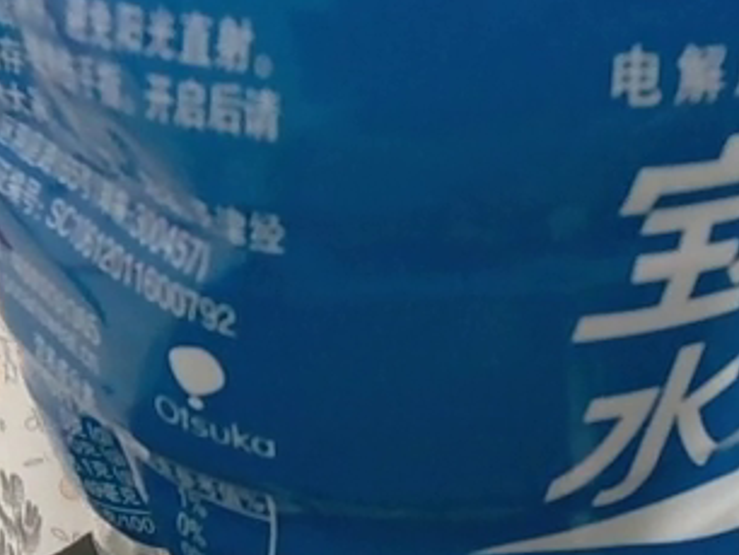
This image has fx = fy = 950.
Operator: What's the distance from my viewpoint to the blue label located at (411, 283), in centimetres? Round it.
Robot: ~6 centimetres
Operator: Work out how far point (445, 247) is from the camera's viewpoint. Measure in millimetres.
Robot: ~61 millimetres
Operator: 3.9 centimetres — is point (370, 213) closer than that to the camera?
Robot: nope
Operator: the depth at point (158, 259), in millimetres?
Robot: ~66 millimetres
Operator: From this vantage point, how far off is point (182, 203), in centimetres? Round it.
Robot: ~6 centimetres
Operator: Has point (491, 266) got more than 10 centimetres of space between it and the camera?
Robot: nope
